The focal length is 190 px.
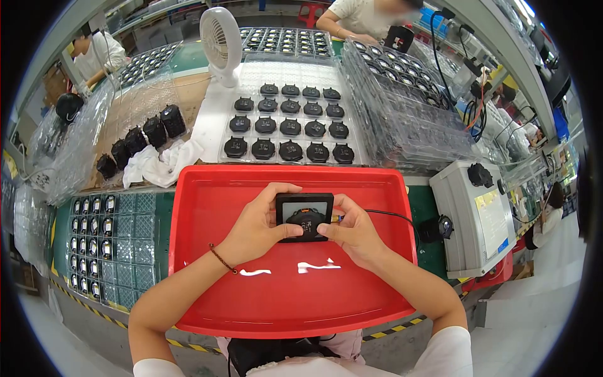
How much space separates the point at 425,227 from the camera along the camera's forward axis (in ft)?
1.29

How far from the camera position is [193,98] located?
1.531 ft

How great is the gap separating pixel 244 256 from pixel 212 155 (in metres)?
0.25

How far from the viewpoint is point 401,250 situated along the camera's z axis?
1.110ft

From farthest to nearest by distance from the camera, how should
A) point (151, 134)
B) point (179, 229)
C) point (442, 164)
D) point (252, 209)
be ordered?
point (442, 164) > point (151, 134) > point (179, 229) > point (252, 209)

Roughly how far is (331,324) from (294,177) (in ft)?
0.89

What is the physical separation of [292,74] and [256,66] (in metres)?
0.12

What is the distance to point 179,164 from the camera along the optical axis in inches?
13.88

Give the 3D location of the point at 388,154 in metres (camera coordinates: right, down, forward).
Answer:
(0.178, -0.075, 0.340)

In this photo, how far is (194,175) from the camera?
12.15 inches

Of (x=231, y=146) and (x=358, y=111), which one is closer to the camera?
(x=231, y=146)

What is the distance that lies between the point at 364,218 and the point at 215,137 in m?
0.35

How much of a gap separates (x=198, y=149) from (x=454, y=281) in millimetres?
743

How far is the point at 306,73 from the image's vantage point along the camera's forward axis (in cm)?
51.6

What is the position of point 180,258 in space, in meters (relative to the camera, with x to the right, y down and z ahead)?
(-0.199, 0.111, 0.275)

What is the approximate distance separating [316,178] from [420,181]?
1.044 feet

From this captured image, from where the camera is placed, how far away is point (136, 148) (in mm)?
323

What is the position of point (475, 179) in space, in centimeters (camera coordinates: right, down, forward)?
(41.4, -3.3, 30.2)

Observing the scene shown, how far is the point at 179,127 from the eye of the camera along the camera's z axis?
0.38 meters

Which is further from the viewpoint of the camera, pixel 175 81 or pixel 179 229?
pixel 175 81

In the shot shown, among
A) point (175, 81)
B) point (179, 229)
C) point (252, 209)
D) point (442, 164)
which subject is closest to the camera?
point (252, 209)

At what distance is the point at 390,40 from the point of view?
54.7cm

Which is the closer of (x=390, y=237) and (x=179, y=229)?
(x=179, y=229)
